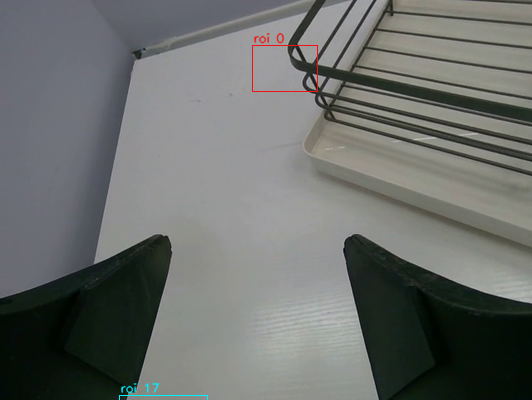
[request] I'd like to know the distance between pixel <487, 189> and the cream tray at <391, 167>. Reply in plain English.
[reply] Between pixel <487, 189> and the cream tray at <391, 167>, the distance is 8.6 centimetres.
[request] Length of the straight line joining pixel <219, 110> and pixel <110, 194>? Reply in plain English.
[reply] The segment joining pixel <219, 110> and pixel <110, 194> has a length of 18.8 centimetres.
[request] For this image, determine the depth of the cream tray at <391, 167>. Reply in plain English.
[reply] Relative to the camera, the cream tray at <391, 167> sits at a depth of 32.3 centimetres.
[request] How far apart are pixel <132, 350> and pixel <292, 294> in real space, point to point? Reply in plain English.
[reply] The distance separating pixel <132, 350> and pixel <292, 294> is roughly 22.3 centimetres.
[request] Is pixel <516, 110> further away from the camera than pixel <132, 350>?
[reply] yes
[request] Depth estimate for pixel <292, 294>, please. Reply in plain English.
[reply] Looking through the camera, pixel <292, 294> is about 31.8 centimetres away.
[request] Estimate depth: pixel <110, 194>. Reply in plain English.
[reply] The camera sees pixel <110, 194> at a depth of 44.3 centimetres.
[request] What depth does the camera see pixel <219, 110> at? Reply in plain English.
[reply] Relative to the camera, pixel <219, 110> sits at a depth of 45.5 centimetres.
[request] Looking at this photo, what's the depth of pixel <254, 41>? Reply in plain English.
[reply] Measured from the camera, pixel <254, 41> is 49.8 centimetres away.
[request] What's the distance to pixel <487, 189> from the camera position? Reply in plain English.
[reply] Measured from the camera, pixel <487, 189> is 29.0 centimetres away.
